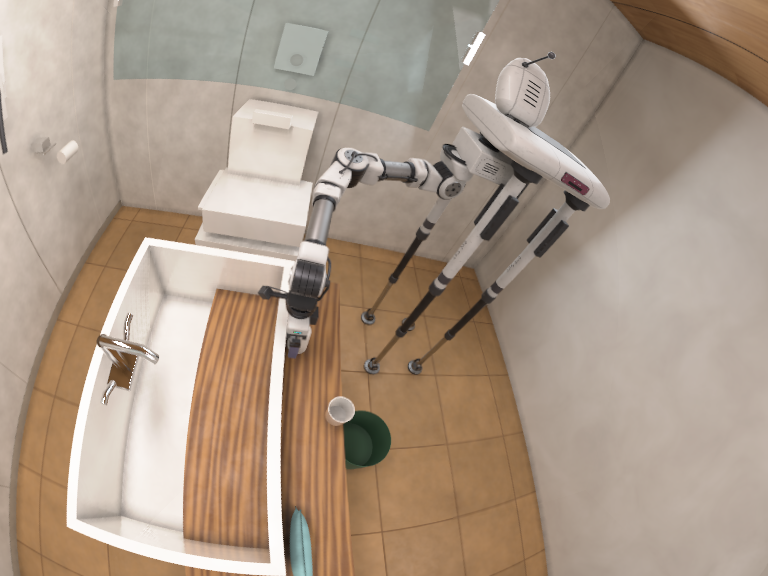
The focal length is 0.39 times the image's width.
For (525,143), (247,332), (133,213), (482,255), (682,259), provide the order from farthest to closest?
(482,255), (133,213), (682,259), (247,332), (525,143)

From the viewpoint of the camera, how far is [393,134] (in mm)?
1611

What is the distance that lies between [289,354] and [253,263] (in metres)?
0.269

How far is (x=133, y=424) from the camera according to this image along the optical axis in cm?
54.9

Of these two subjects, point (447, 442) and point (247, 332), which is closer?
point (247, 332)

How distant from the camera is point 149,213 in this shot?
1.710 metres

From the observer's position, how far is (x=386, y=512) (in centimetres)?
119.7

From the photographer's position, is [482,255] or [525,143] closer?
[525,143]

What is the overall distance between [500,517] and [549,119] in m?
2.508

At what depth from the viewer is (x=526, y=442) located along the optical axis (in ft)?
5.609

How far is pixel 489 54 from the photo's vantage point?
3.979ft

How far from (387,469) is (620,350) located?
1.396m

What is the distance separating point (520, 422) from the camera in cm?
180.7

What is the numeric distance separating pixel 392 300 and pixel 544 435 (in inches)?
55.25

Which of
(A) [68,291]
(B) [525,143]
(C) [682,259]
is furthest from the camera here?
(A) [68,291]

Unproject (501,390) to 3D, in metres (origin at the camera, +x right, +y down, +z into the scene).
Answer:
(0.834, 0.728, 1.926)

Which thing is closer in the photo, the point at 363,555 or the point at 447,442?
the point at 363,555

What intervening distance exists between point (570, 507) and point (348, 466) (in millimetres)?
1384

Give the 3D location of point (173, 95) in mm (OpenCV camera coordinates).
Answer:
(-1210, -1106, 1162)

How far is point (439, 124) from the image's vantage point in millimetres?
1572

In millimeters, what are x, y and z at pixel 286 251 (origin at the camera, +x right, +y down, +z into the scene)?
(-482, -180, 1416)

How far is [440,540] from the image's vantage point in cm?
116.1

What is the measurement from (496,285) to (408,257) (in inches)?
18.02
